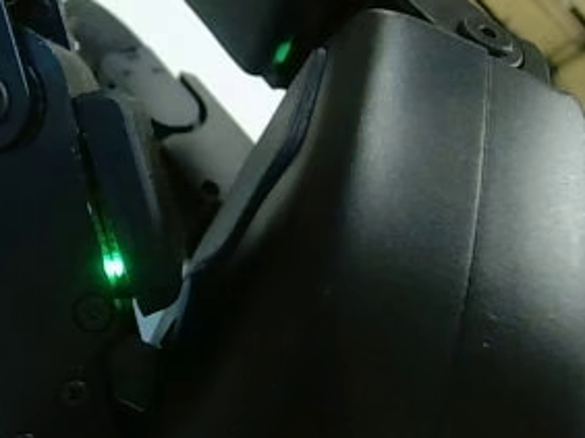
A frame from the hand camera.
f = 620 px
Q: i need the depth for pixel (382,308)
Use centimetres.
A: Looks like 6.0 cm.
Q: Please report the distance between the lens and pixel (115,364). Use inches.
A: Estimated at 2.8 in.
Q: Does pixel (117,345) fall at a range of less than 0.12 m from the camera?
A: yes
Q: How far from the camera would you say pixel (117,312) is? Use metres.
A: I'd say 0.071 m.
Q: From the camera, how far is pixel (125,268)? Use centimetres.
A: 7.2 cm, roughly.
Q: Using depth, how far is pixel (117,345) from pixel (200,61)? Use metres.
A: Around 0.408 m, point to point.
